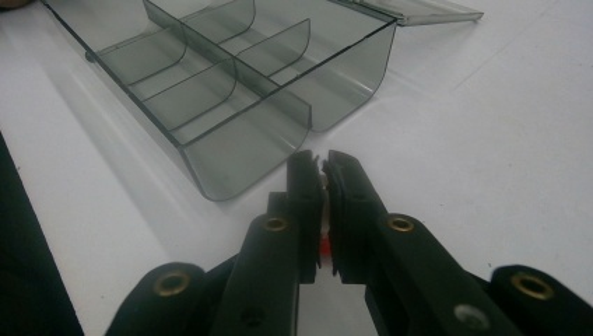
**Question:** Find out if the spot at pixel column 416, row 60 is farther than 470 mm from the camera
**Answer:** No

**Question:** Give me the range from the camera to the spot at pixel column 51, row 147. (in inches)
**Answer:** 6.5

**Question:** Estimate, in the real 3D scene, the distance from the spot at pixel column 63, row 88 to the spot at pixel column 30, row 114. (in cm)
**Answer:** 2.6

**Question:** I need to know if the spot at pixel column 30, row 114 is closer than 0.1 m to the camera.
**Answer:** No

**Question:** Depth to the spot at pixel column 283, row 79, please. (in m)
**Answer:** 0.196

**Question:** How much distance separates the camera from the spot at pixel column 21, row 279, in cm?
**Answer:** 12.3

